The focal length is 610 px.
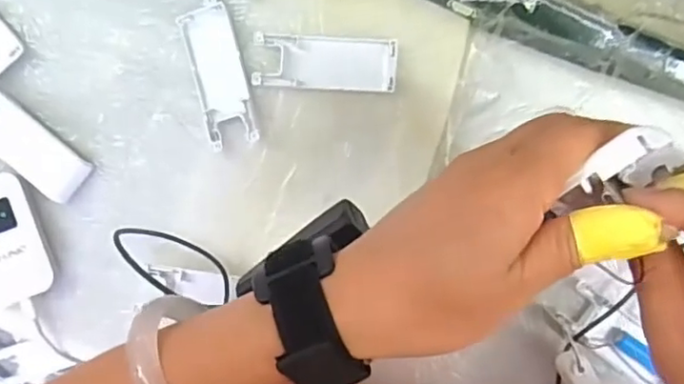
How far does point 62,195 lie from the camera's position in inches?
18.55

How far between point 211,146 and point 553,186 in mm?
300

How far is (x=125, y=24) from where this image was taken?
47.0 centimetres

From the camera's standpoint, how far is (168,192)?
0.471 metres

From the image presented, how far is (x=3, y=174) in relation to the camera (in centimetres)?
46.5

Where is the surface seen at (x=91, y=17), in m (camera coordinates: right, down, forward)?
(-0.195, -0.136, 0.471)

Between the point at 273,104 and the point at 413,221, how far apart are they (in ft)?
0.832

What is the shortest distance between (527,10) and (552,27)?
23 millimetres

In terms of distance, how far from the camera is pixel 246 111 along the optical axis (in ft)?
1.500

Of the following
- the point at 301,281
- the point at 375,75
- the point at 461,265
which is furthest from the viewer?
the point at 375,75

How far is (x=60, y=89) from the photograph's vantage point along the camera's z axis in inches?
18.74

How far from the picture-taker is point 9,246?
46.2 cm

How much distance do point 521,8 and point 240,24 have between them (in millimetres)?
215

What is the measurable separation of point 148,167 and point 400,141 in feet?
0.645

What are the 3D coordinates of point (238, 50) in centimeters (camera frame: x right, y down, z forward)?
(-7.8, -10.7, 46.2)

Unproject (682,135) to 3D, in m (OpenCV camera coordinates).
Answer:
(0.254, -0.042, 0.469)

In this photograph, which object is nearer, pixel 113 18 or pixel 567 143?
pixel 567 143

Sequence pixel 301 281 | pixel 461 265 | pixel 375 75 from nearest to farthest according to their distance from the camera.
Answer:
pixel 461 265, pixel 301 281, pixel 375 75

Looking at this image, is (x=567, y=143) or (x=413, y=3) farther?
(x=413, y=3)

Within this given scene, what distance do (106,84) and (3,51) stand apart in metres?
0.084

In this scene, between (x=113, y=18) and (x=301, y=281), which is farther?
(x=113, y=18)

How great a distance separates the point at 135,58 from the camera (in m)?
0.470

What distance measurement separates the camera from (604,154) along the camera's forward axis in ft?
0.741
